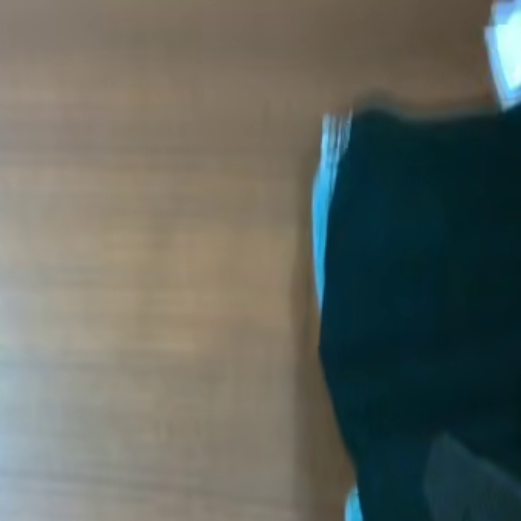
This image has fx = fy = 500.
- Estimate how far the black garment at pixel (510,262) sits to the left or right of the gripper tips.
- right by 0.205 metres
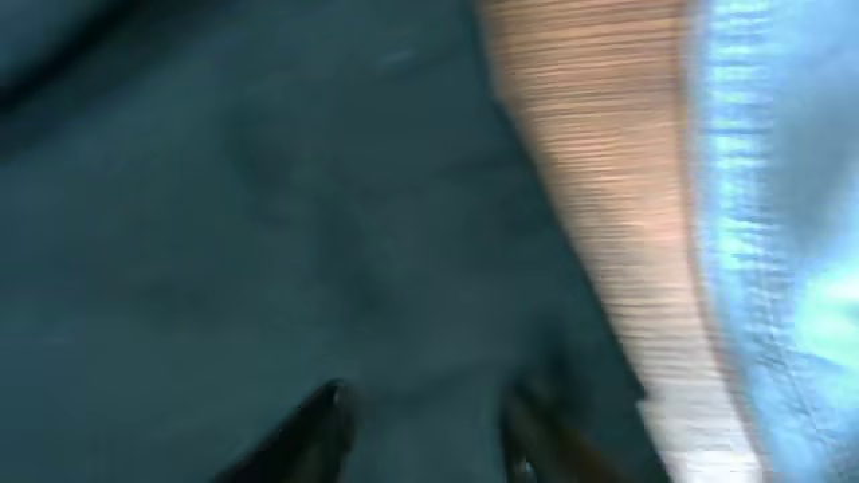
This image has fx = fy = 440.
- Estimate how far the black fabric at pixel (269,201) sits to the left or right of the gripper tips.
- left by 0.064 metres
